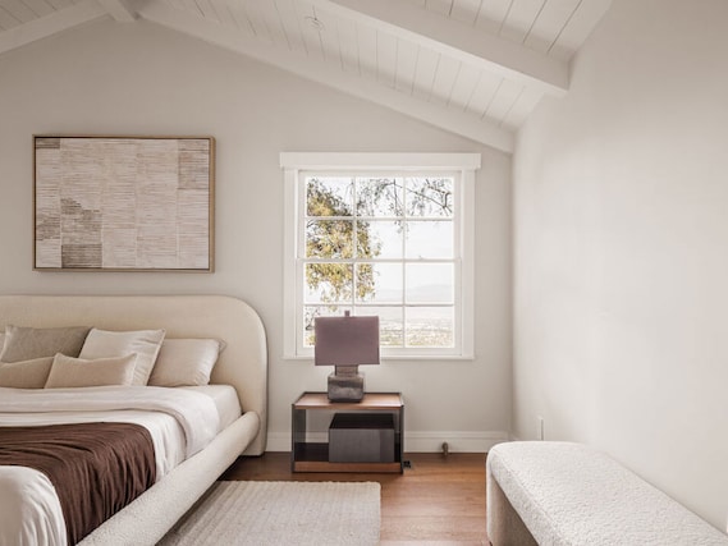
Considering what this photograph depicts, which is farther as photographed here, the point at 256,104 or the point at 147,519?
the point at 256,104

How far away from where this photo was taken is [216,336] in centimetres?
414

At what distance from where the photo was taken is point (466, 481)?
3615mm

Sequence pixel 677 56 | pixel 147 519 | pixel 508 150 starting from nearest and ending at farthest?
pixel 677 56 < pixel 147 519 < pixel 508 150

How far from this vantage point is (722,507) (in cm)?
170

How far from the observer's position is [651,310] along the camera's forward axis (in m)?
2.14

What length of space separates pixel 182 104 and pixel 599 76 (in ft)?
9.53

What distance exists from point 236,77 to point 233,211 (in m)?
0.96

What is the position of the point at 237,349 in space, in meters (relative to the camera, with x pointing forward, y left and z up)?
(4.13, 0.87, -0.53)

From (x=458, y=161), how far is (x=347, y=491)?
2335 millimetres

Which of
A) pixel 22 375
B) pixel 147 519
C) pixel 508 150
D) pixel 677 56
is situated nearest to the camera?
pixel 677 56

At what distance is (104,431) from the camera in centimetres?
250

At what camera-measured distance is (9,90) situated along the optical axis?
434 centimetres

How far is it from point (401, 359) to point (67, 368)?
2.13m

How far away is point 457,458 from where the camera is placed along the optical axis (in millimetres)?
4097

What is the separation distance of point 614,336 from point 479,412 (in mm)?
1959

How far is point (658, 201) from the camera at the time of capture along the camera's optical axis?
6.86 feet

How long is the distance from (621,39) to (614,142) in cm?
41

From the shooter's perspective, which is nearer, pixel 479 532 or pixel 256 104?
pixel 479 532

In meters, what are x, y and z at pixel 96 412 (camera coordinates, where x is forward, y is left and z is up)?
(2.92, 1.29, -0.67)

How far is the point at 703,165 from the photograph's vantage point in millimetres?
1802

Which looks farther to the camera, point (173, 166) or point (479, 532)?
point (173, 166)

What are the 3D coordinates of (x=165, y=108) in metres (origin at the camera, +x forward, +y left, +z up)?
(4.32, 1.42, 1.18)
